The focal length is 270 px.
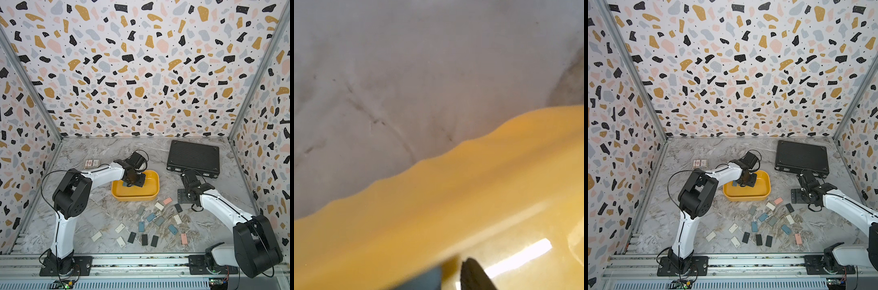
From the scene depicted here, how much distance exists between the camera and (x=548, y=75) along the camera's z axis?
0.105m

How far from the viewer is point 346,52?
0.085 metres

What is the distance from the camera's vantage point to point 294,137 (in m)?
0.086

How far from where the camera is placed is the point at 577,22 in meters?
0.104

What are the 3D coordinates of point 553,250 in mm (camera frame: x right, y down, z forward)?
(42, 37, 114)

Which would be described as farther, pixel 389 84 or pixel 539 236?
pixel 539 236

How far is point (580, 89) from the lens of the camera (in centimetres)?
10.9

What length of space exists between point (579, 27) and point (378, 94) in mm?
77

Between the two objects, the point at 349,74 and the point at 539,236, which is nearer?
the point at 349,74

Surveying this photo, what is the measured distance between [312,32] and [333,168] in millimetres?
43

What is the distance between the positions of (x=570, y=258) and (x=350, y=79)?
10.4cm

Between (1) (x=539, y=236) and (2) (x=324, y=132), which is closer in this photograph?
(2) (x=324, y=132)

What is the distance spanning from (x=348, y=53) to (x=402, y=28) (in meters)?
0.020

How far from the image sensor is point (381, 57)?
89 mm

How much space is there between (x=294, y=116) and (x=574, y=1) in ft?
0.348

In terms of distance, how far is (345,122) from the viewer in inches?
3.52

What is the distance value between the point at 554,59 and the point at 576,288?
0.083 m

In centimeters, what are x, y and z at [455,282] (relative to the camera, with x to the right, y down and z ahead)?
(0.5, 4.6, 10.6)

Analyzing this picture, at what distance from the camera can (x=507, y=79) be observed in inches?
4.00

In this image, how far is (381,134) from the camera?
0.093 meters

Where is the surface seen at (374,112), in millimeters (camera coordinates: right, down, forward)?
(-23, -11, 91)
